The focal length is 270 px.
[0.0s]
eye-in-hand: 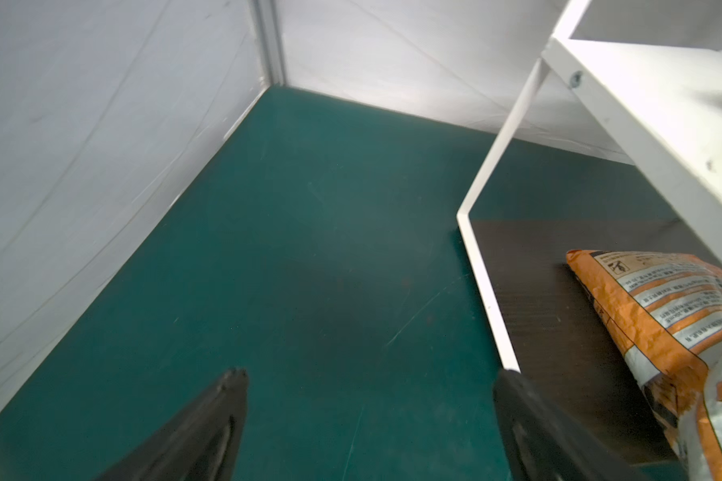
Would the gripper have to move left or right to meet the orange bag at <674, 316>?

Right, I think.

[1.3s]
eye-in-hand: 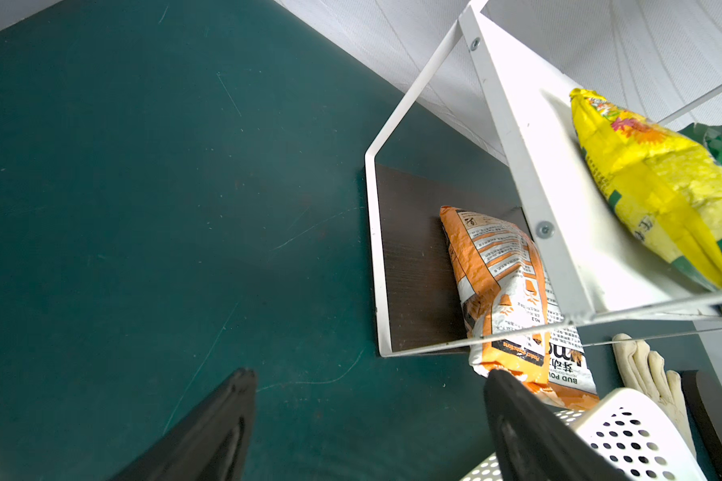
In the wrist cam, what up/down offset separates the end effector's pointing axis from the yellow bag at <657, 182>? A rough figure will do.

It's 50 mm up.

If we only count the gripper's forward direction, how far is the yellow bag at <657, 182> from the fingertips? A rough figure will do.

62 mm more.

